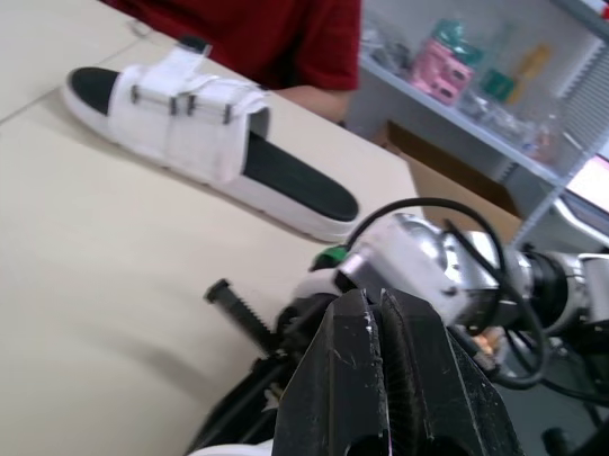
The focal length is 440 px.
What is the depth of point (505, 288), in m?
0.26
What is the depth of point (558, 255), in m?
0.33
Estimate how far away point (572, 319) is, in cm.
32.1
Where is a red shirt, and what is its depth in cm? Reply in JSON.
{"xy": [281, 44], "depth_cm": 77.5}
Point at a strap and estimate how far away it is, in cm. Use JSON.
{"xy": [179, 117], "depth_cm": 33.0}
